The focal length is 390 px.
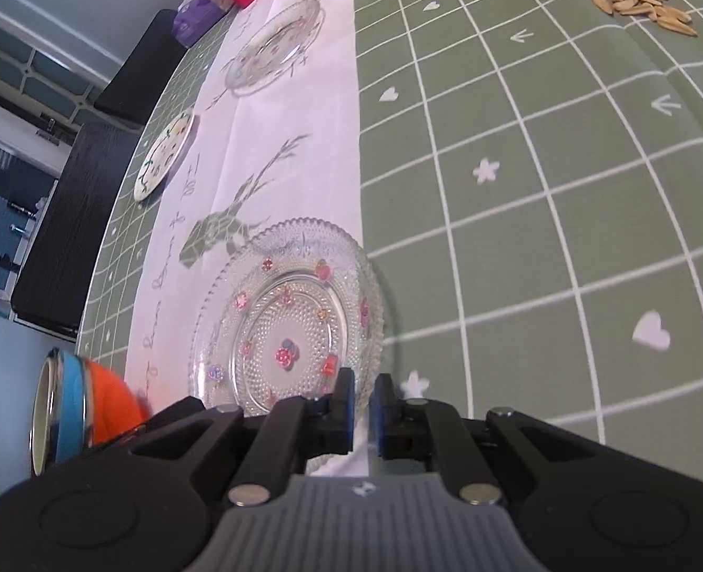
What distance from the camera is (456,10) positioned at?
0.238 metres

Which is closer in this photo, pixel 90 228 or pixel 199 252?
pixel 199 252

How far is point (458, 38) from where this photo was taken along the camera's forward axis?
22.5 cm

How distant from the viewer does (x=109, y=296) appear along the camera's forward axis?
0.453 metres

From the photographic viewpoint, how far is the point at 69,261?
21.52 inches

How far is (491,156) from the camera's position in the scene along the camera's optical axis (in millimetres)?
179

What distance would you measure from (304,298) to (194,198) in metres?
0.240

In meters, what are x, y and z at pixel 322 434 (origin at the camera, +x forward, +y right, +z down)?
(0.093, -0.007, 0.037)

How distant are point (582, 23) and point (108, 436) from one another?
0.414 m

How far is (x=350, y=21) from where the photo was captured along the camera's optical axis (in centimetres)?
32.3

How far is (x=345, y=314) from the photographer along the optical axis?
182 mm

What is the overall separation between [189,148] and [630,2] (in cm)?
47.8

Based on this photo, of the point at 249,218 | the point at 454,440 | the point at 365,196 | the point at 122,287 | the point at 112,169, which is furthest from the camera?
the point at 112,169

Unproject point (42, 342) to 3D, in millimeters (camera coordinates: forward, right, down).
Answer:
(1420, -1456, 261)

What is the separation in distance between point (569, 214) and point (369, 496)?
141mm

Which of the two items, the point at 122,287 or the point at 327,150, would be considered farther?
the point at 122,287

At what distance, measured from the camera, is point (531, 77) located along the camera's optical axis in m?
0.179

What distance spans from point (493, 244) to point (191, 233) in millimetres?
281

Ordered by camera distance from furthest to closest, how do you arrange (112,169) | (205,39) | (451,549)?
(205,39) > (112,169) > (451,549)

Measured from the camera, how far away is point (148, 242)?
1.363 feet

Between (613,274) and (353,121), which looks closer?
(613,274)

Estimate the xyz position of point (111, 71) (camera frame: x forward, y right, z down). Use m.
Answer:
(1.110, -0.906, -0.797)

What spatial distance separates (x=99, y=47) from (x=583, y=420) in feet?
5.284
